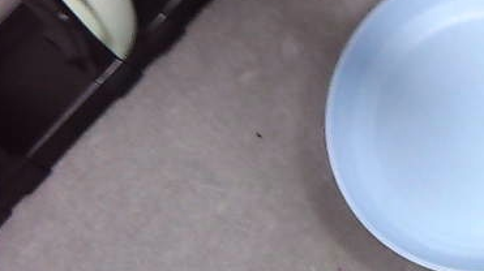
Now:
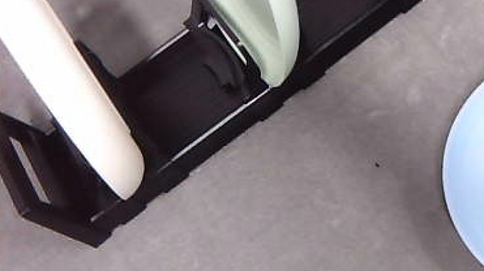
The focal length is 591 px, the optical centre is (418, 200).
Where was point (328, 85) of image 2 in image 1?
[190, 46]
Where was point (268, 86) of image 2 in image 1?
[116, 58]
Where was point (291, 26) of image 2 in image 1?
out of view
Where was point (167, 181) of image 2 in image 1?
[28, 182]
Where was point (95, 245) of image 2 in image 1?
out of view
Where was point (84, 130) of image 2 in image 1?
out of view
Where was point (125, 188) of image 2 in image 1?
out of view
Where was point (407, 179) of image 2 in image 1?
[293, 147]
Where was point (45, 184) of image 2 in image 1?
out of view
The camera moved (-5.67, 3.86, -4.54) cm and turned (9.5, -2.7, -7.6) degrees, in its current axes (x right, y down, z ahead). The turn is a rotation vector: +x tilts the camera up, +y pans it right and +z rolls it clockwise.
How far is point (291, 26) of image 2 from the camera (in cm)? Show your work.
In image 1: out of view, so can't triangulate
Depth by eye ≈ 39.2 cm
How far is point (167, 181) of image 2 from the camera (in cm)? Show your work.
In image 1: (28, 182)
Lens distortion: small
Corrected for the turn = (28, 182) rotated by (-9.5, 2.7, 7.6) degrees = (65, 231)
Shift in x = 65 − 167 = -102 px
Pixels from centre = 65 − 418 = -353 px
Depth = (focal length × move right − pixels from centre × move ahead) ÷ shift = (591 × (-5.67) − (-353) × (-4.54)) ÷ (-102) = (-3350.97 − 1602.62) ÷ (-102) = -4953.59 ÷ (-102) = 48.6 cm
